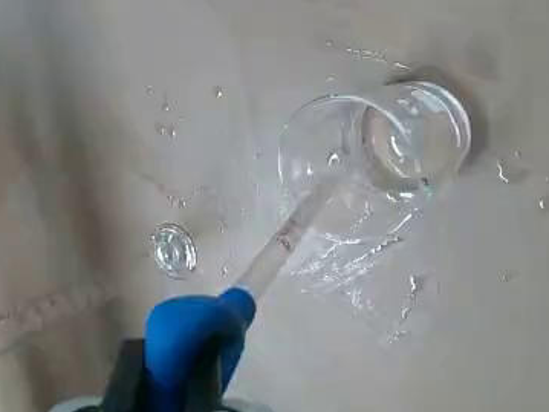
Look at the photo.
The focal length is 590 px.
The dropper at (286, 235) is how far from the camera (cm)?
Roughly 52.9 centimetres.
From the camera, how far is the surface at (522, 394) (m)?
Roughly 0.467 metres.
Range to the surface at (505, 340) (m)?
Roughly 0.462 metres.
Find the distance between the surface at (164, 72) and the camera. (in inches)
Roughly 22.3 inches.
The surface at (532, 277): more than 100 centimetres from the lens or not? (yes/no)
No.
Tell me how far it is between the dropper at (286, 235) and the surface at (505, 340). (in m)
Roughly 0.186 metres.
